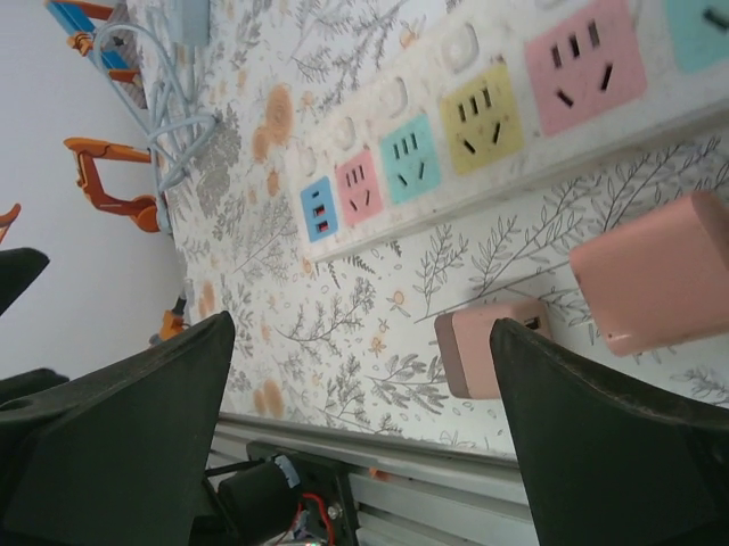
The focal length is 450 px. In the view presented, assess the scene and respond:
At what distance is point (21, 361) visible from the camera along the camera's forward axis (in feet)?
1.880

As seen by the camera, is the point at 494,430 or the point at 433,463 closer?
the point at 494,430

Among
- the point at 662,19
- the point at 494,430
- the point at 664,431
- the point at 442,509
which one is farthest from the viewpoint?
the point at 442,509

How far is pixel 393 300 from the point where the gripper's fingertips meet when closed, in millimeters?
130

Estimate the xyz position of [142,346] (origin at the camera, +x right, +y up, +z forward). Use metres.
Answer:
(-0.332, -0.112, 0.661)

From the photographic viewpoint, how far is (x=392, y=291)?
278 mm

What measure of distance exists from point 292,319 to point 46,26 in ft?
2.157

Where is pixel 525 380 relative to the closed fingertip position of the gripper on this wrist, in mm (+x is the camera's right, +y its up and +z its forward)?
(44, -10, -31)

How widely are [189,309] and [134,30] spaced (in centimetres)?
40.1

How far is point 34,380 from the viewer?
0.623 feet

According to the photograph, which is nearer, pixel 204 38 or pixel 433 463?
pixel 433 463

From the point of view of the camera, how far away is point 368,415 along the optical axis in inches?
12.49

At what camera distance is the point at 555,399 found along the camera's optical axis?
0.100 m

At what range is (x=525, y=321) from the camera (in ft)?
0.609

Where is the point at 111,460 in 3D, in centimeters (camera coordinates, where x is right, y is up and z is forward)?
(-4.6, -3.4, 8.0)

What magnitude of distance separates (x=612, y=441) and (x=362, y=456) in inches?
11.02

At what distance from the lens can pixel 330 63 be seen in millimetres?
295

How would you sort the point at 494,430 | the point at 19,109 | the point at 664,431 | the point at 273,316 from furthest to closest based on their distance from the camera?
the point at 19,109
the point at 273,316
the point at 494,430
the point at 664,431

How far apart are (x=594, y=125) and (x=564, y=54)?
0.086 ft

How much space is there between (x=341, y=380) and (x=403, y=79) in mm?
222

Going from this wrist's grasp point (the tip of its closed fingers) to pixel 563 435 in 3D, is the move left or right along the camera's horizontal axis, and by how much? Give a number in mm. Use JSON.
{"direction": "right", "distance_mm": 44}

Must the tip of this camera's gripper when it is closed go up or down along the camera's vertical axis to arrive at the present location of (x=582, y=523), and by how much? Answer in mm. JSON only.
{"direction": "down", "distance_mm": 31}

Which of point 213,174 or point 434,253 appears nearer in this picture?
point 434,253

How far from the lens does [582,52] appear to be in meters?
0.141

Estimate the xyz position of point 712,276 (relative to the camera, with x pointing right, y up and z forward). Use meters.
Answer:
(0.097, -0.002, 0.124)

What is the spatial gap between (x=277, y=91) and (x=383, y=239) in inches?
7.27

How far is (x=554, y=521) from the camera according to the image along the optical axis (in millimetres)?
100
